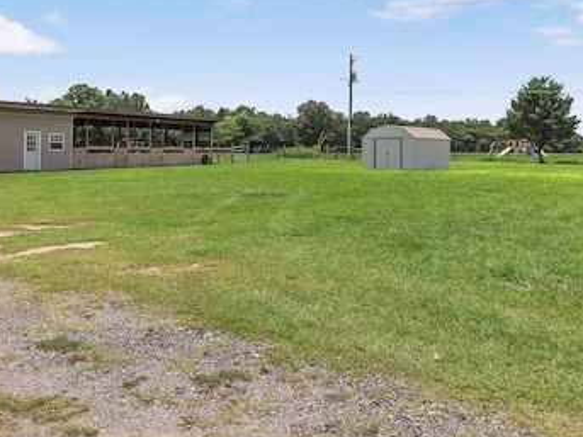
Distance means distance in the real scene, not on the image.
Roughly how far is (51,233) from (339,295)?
5616 millimetres

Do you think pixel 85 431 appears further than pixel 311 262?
No

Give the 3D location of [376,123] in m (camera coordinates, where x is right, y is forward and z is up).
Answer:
(11.41, 75.35, 13.02)

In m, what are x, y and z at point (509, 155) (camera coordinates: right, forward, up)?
(18.93, 49.36, 5.57)

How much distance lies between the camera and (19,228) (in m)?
9.48

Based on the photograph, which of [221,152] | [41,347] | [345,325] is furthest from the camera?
[221,152]

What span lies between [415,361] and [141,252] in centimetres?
467

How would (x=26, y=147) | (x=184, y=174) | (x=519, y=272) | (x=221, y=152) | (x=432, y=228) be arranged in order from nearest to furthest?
(x=519, y=272)
(x=432, y=228)
(x=184, y=174)
(x=26, y=147)
(x=221, y=152)

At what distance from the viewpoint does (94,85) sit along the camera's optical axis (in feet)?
230

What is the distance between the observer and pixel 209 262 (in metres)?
6.99

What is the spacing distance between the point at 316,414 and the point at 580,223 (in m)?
7.82

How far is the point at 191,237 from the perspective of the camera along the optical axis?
873 centimetres

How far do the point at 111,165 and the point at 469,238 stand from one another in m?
27.3

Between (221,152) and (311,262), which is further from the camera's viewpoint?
(221,152)

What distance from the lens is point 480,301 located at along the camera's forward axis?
17.8ft

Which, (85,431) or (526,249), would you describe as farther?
(526,249)

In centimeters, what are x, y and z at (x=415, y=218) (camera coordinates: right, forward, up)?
(221, 1009, 1)

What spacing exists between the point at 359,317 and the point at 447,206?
714 cm

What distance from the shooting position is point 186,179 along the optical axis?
64.3 ft

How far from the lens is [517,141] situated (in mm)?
50781

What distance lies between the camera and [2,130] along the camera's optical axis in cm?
2655

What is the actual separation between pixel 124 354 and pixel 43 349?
1.98ft

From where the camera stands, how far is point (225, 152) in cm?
4033
